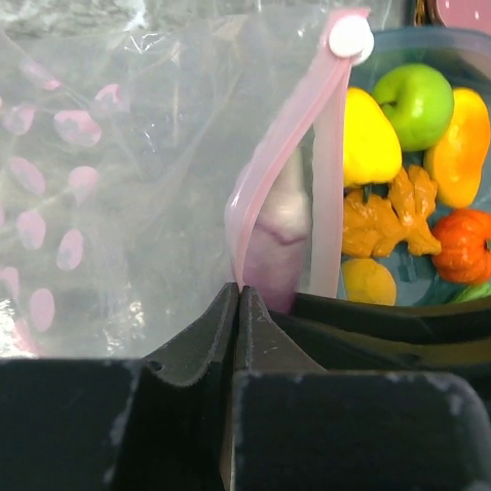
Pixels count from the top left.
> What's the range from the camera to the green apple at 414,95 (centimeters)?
35.3
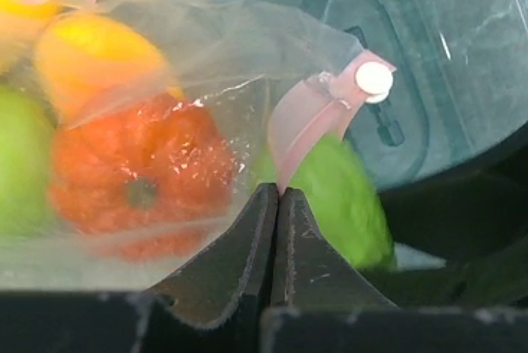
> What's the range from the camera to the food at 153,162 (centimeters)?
24.9
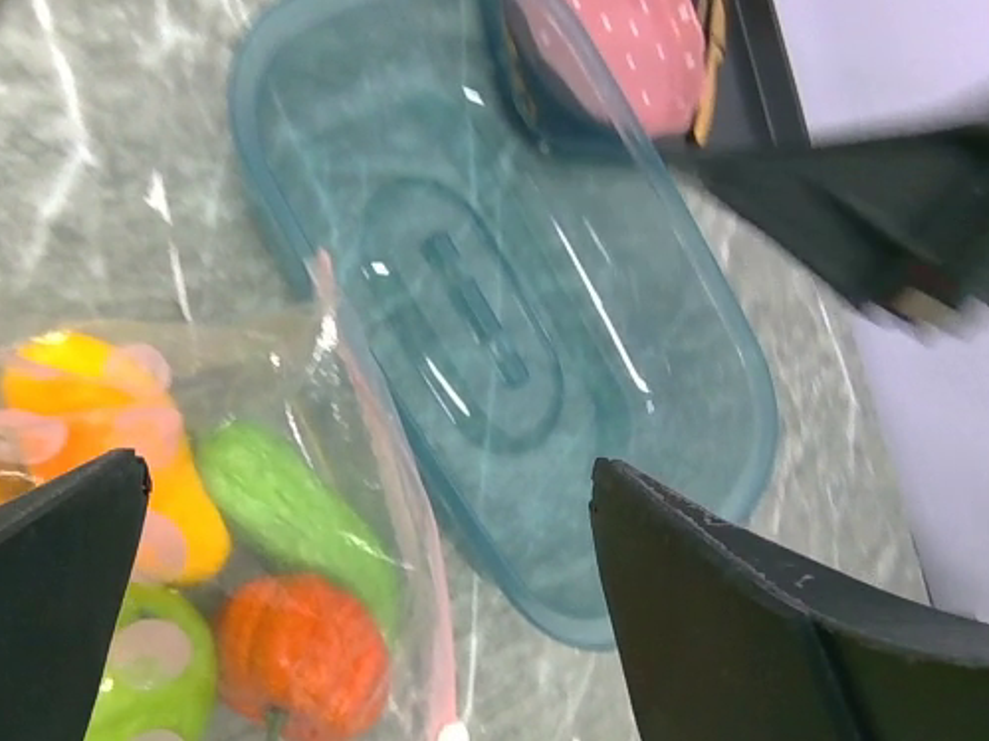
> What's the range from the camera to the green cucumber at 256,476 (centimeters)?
32.8
